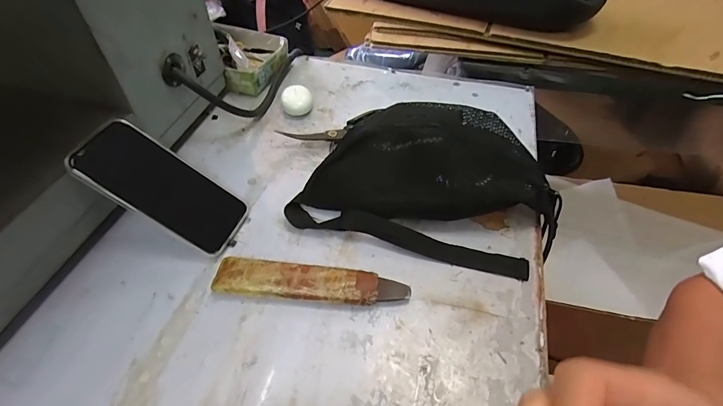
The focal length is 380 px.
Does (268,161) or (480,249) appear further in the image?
(268,161)

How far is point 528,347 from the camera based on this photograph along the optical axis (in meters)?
0.339

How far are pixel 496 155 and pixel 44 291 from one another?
47.0 centimetres

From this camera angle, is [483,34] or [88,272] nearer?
[88,272]

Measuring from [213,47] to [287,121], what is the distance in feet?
0.472

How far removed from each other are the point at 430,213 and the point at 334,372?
0.187 meters

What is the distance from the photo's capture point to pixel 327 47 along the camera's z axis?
7.316 ft

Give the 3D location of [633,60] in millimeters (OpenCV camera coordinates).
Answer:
(405, -212, 563)

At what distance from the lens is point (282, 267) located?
1.232 ft

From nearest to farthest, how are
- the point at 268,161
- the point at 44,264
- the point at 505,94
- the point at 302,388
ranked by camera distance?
the point at 302,388, the point at 44,264, the point at 268,161, the point at 505,94

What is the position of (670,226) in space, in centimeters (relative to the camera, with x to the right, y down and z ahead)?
(70.4, 5.4, 86.3)

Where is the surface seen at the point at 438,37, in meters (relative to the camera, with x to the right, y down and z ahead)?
(0.132, -0.286, 0.653)

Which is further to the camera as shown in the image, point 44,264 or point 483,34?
point 483,34

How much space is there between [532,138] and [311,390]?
0.421 m

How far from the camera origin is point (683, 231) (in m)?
0.865

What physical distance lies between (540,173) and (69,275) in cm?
49.0

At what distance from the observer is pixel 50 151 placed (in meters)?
0.449

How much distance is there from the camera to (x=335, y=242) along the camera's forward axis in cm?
41.5

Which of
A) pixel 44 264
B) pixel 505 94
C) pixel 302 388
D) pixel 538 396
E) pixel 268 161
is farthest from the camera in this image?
pixel 505 94

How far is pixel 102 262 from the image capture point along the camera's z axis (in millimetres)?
383

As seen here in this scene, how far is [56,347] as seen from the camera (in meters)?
0.339

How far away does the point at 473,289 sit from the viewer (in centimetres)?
37.8

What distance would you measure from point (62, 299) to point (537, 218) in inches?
19.49
